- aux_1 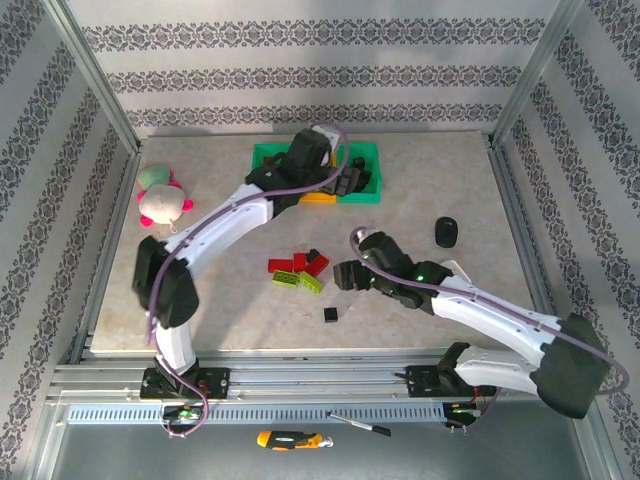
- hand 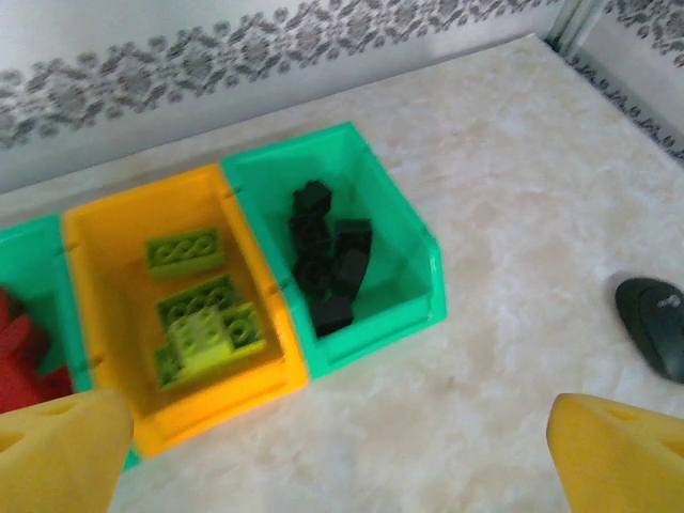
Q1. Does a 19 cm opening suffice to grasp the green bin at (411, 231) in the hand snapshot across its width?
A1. yes

